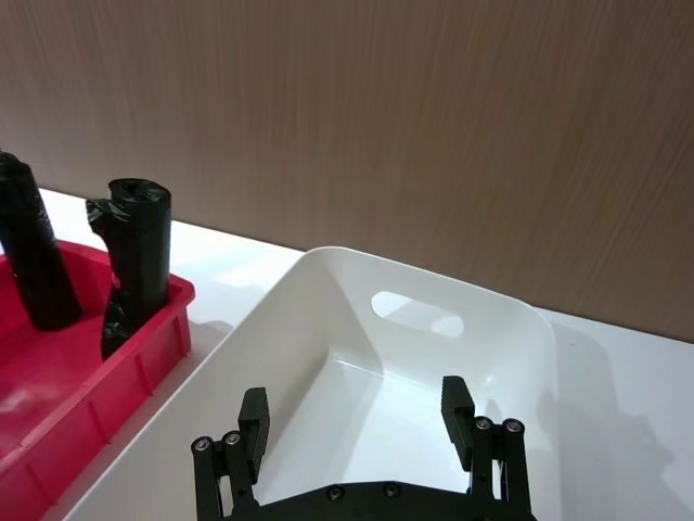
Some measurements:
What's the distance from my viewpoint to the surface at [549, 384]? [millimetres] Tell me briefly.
The surface at [549, 384] is at a depth of 278 mm.

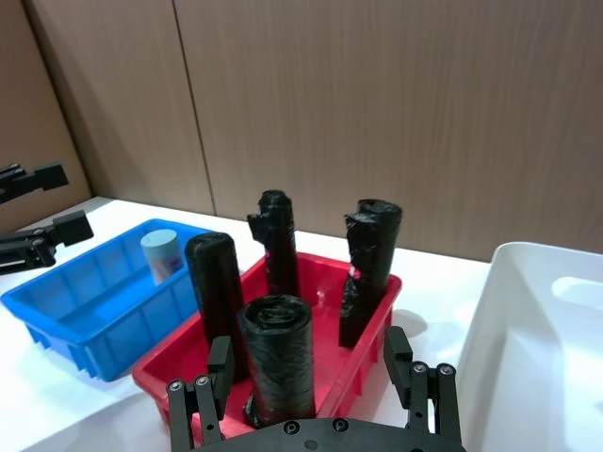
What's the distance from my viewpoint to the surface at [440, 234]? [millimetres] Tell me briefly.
The surface at [440, 234] is at a depth of 576 mm.

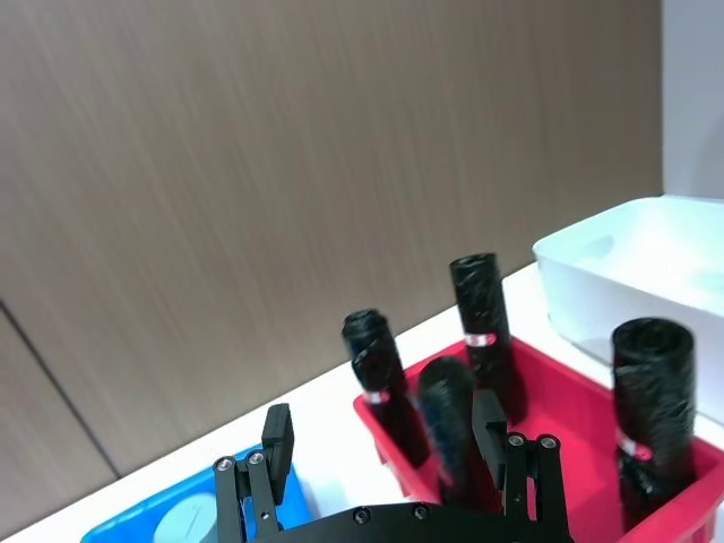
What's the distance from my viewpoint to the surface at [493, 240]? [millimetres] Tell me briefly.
The surface at [493, 240] is at a depth of 692 mm.

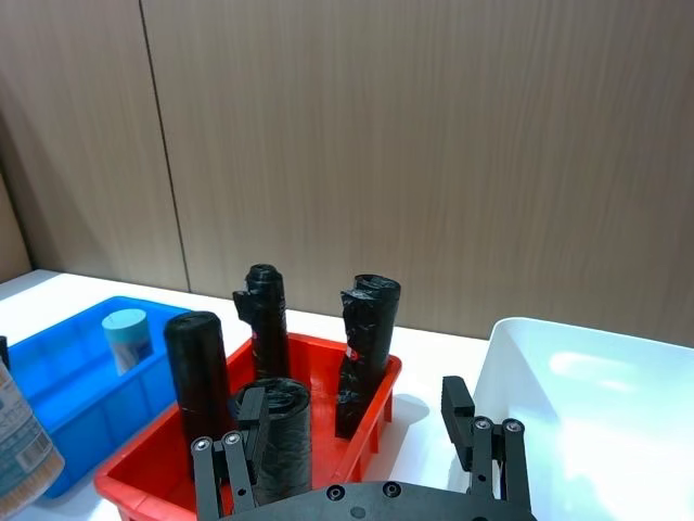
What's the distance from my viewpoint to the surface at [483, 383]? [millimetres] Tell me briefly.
The surface at [483, 383] is at a depth of 374 mm.

